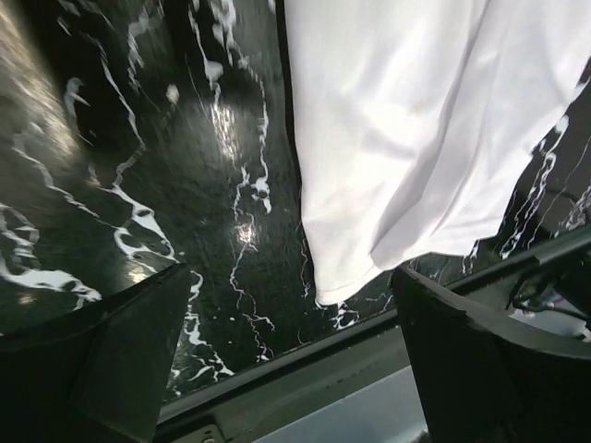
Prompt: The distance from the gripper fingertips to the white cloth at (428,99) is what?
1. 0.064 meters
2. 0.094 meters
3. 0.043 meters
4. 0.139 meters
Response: 4

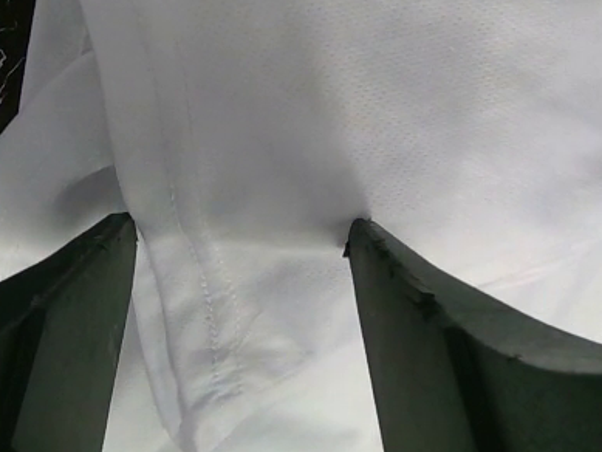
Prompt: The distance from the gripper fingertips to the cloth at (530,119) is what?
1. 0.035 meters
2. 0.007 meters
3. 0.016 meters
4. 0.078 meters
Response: 4

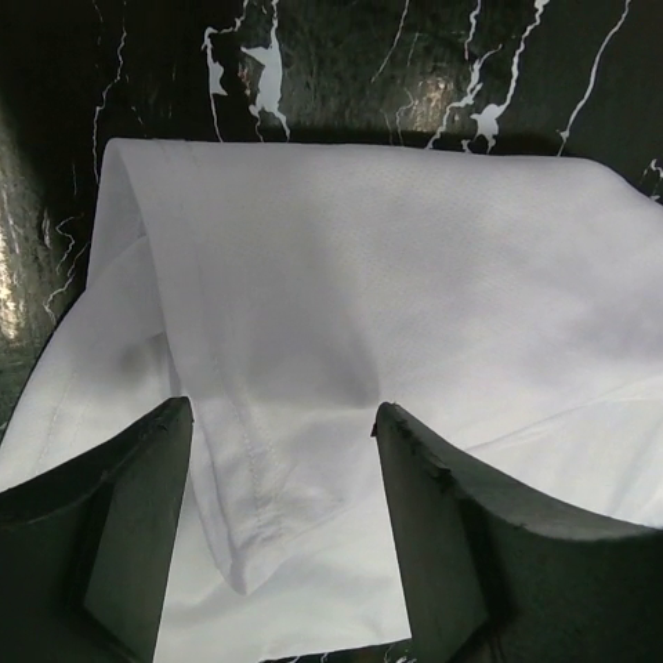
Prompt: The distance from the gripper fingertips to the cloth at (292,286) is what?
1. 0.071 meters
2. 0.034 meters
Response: 2

